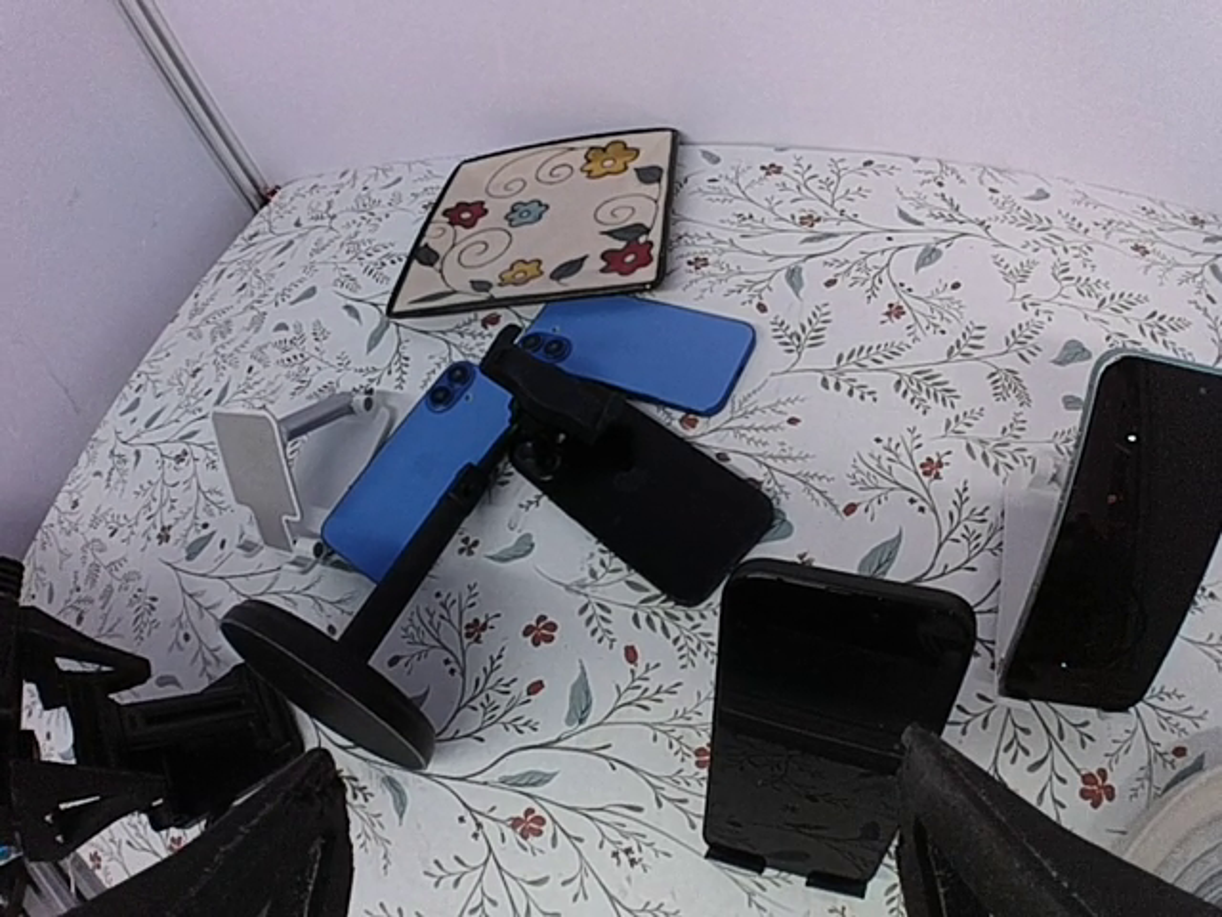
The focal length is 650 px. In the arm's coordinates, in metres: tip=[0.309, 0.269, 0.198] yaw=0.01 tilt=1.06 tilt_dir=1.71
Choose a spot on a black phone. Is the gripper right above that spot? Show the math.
Black phone: at (833, 660)
Where the gripper would land: (715, 822)
Error right in the picture: about 0.043 m
Error up in the picture: about 0.038 m
Picture right, in the arm's axes = (cos(yaw), sin(yaw)) = (cos(0.01), sin(0.01)) = (1.000, 0.010)
Picture up, in the arm's axes = (-sin(yaw), cos(yaw)) = (-0.010, 1.000)
Move = error right * picture right + error up * picture up = 0.043 * (1.000, 0.010) + 0.038 * (-0.010, 1.000) = (0.043, 0.038) m
Goal = tip + move = (0.309, 0.269) + (0.043, 0.038) = (0.352, 0.307) m
Length of the move = sqrt(0.043^2 + 0.038^2) = 0.057 m
Lined up (within 0.02 m)? 0.057 >= 0.02, so no
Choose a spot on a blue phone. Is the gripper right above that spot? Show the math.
Blue phone: at (676, 358)
Where the gripper would land: (715, 822)
Error right in the picture: about -0.003 m
Error up in the picture: about 0.255 m
Picture right, in the arm's axes = (cos(yaw), sin(yaw)) = (cos(0.01), sin(0.01)) = (1.000, 0.010)
Picture up, in the arm's axes = (-sin(yaw), cos(yaw)) = (-0.010, 1.000)
Move = error right * picture right + error up * picture up = -0.003 * (1.000, 0.010) + 0.255 * (-0.010, 1.000) = (-0.006, 0.255) m
Goal = tip + move = (0.309, 0.269) + (-0.006, 0.255) = (0.303, 0.524) m
Length of the move = sqrt((-0.006)^2 + 0.255^2) = 0.255 m
Lined up (within 0.02 m)? 0.255 >= 0.02, so no
